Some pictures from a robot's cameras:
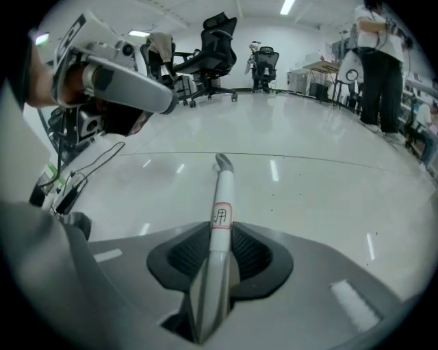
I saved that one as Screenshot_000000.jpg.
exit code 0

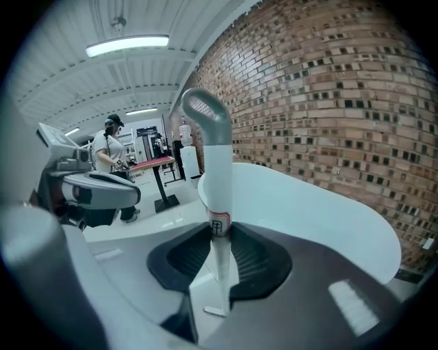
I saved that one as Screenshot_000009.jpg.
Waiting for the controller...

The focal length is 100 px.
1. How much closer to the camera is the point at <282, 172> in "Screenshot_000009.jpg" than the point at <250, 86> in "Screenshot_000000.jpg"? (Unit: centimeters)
193.1 centimeters.
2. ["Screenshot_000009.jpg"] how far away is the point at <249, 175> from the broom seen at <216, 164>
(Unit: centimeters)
86.6 centimeters.
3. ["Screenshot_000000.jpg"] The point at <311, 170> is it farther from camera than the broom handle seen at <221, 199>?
Yes.
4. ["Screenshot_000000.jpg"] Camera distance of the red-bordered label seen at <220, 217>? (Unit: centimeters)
11.3 centimeters.
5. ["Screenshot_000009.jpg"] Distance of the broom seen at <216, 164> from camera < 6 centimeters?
No.
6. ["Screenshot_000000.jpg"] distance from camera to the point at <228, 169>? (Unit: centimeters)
16.2 centimeters.
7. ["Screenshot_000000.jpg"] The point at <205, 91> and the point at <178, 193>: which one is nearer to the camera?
The point at <178, 193>.
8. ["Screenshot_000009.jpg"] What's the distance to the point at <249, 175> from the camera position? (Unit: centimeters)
91.3 centimeters.
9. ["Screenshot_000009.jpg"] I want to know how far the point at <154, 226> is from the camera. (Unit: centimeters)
107.6 centimeters.
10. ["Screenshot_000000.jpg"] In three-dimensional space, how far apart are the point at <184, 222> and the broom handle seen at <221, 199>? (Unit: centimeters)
5.7 centimeters.
